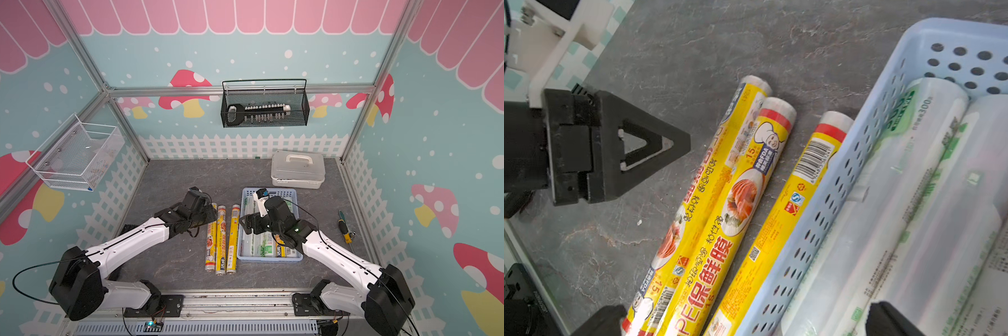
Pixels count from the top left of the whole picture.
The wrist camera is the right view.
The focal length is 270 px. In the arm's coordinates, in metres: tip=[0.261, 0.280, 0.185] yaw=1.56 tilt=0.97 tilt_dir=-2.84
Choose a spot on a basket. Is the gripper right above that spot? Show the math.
Basket: pixel (821, 231)
Spot straight below the gripper: (815, 318)
Error right in the picture ~ 0.012 m
Error up in the picture ~ 0.060 m
Picture right, in the arm's axes = (cos(yaw), sin(yaw)) = (cos(1.56), sin(1.56)) = (0.011, 1.000)
Picture up, in the arm's axes = (-sin(yaw), cos(yaw)) = (-1.000, 0.011)
Move = error right * picture right + error up * picture up = 0.012 * (0.011, 1.000) + 0.060 * (-1.000, 0.011) = (-0.060, 0.013) m
Target = tip + move = (0.261, 0.280) + (-0.060, 0.013) = (0.201, 0.293) m
Distance to move = sqrt((-0.060)**2 + 0.013**2) = 0.061 m
Lined up (within 0.02 m)? 0.061 >= 0.02, so no
